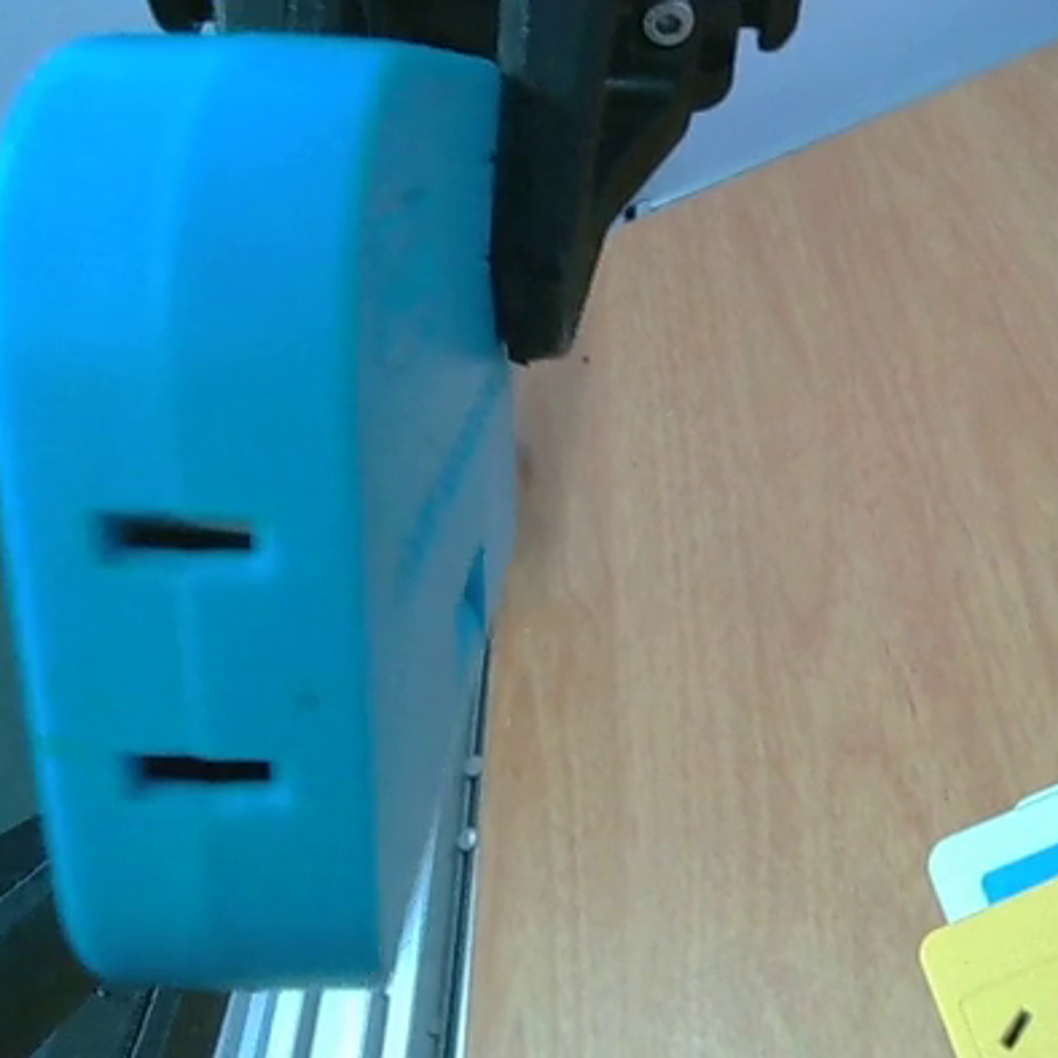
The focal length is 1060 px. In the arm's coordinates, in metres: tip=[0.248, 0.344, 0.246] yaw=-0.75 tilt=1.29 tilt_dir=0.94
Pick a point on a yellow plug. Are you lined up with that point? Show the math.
Yellow plug: pixel (1029, 978)
Where the gripper would land if lowered straight down: (678, 780)
Offset right in the image ≈ 0.013 m
Offset up in the image ≈ 0.027 m (as if seen from straight overhead; perspective puts the point's pixel below the landing spot)
Image right, in the arm's axes = (cos(yaw), sin(yaw)) = (cos(-0.75), sin(-0.75)) = (0.732, -0.682)
Image up, in the arm's axes = (-sin(yaw), cos(yaw)) = (0.682, 0.732)
Move = offset right · image right + offset up · image up = 0.013 · (0.732, -0.682) + 0.027 · (0.682, 0.732) = (0.028, 0.011) m
Target = tip + move = (0.248, 0.344) + (0.028, 0.011) = (0.276, 0.355) m
Length of the move = √(0.028² + 0.011²) = 0.030 m
Lined up (within 0.02 m)? 0.030 ≥ 0.02, so no
